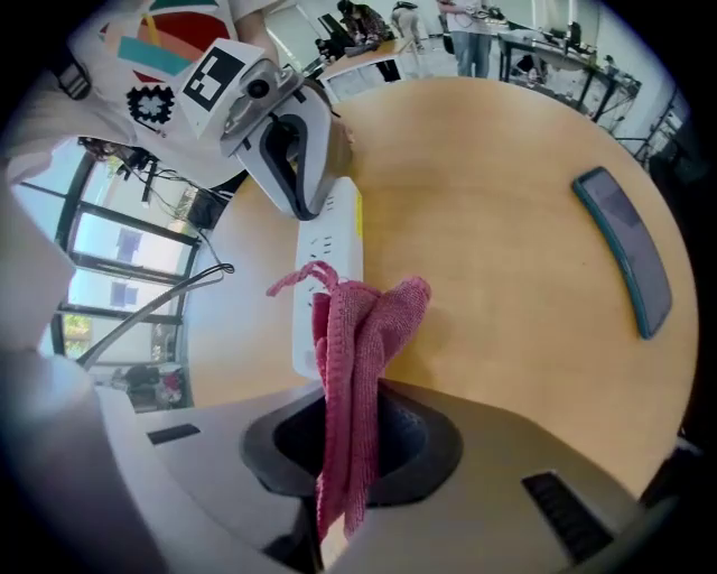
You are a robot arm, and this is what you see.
Camera-to-strip at (343, 233) range? Answer: 13.9 centimeters.
Could you work out the distance between the spot at pixel (430, 318) and the spot at pixel (268, 329)? Answer: 19.5 centimeters.
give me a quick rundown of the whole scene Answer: A gripper at the bottom of a fisheye view holds a pinkish-red cloth over a round wooden table. A white power strip and a phone are on the table, and a second gripper with a black-and-white marker reaches in from the upper left, next to someone in a white printed shirt. Behind are large windows on the left and people near cluttered desks at the top.
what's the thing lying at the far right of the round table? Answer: a smartphone
Tell me which of the cloth at (356, 336) and the spot at pixel (268, 329) is more distant from the lens. Answer: The spot at pixel (268, 329).
Based on this photo, what's the distance between the cloth at (356, 336) and the strip at (343, 233)? Answer: 8.7 centimeters.
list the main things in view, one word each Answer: cloth, gripper, table, phone, outlets, marker, window, people
